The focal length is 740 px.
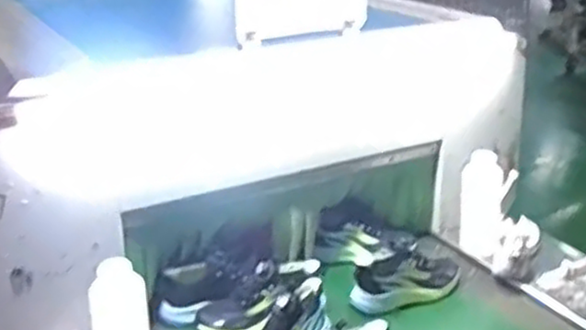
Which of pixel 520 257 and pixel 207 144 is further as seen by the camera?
pixel 520 257

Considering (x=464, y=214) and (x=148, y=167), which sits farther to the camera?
(x=464, y=214)

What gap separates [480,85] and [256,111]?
594 mm

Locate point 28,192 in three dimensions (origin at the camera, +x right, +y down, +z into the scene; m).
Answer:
(-0.468, 0.047, 1.339)

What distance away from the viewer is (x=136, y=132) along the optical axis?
1409mm

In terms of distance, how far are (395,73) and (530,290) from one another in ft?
1.89

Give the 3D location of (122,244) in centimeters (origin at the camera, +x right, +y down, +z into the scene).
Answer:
(-32.7, 15.1, 145.5)

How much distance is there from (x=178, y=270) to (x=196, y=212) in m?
0.14

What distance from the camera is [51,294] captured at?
1.41 meters

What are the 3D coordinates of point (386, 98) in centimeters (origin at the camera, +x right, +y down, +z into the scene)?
(21.7, -15.3, 168.2)

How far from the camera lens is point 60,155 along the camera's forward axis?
1.34 m

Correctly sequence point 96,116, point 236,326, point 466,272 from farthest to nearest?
point 466,272 > point 236,326 > point 96,116

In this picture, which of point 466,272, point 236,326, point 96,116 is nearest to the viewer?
point 96,116

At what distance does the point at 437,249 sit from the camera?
1.85m

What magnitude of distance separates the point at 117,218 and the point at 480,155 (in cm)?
85.0

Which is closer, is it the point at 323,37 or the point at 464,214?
the point at 323,37

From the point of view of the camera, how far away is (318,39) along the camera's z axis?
155.5 centimetres

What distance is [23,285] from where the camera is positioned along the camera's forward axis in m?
1.38

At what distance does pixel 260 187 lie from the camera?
1584 millimetres

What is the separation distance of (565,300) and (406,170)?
467 millimetres

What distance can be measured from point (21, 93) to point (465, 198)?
3.402 ft

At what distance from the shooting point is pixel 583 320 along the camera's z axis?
5.144ft

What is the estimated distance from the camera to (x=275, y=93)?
1.54 m
